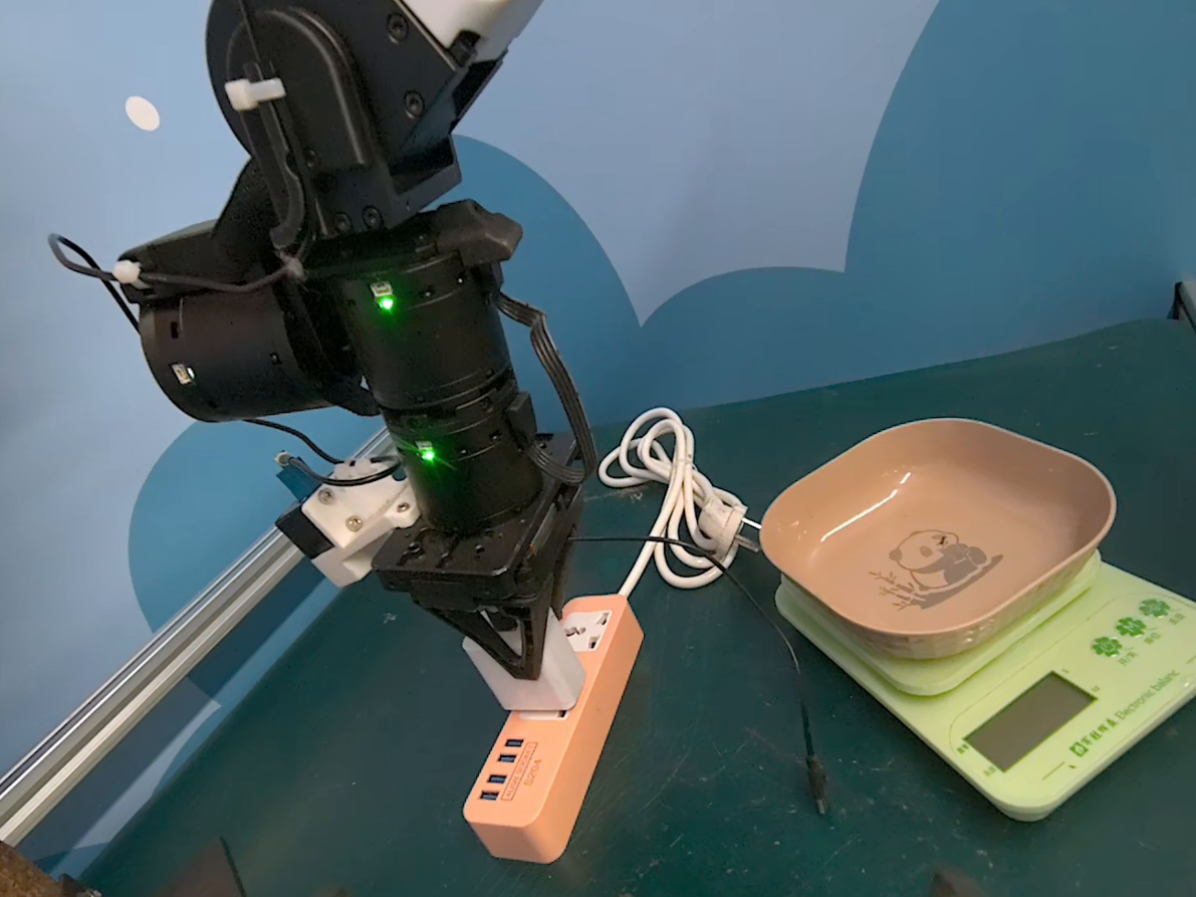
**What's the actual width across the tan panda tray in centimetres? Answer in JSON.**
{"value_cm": 13.7}

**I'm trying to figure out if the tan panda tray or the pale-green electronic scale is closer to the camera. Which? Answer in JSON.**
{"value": "pale-green electronic scale"}

